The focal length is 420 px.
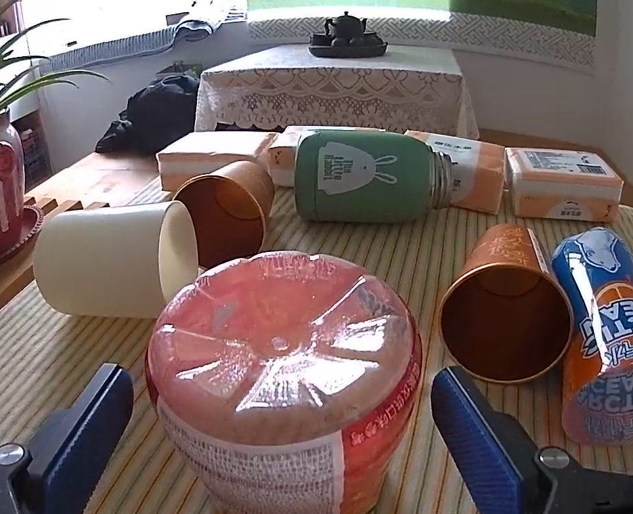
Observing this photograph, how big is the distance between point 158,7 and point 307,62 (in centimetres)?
190.8

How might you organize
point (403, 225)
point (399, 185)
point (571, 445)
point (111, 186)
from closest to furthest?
point (571, 445), point (399, 185), point (403, 225), point (111, 186)

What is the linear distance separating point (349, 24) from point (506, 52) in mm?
711

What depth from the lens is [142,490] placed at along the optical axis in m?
0.162

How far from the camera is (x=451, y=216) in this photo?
368 mm

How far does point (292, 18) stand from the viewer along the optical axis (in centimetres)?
153.5

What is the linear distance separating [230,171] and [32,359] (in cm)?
19.5

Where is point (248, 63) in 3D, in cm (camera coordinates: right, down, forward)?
(-19.1, -56.4, 111.7)

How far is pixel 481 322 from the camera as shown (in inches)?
8.97

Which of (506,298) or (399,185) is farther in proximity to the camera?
(399,185)

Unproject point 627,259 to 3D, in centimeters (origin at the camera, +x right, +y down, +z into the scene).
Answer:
(18.6, 0.1, 19.7)

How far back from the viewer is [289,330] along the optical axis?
11.9 cm

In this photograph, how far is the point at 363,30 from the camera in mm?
1183

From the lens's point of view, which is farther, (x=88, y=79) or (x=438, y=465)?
(x=88, y=79)

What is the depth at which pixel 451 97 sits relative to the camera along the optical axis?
934 millimetres

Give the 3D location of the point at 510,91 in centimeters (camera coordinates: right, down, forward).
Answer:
(80.7, -67.1, 148.8)

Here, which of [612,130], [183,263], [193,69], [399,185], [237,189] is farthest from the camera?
[193,69]

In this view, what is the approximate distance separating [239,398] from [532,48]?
1768 mm

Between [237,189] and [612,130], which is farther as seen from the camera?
[612,130]

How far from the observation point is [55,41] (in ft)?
6.767

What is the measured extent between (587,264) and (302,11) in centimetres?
168.4

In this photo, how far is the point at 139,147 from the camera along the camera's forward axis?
1.445 metres

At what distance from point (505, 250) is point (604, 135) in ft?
5.694
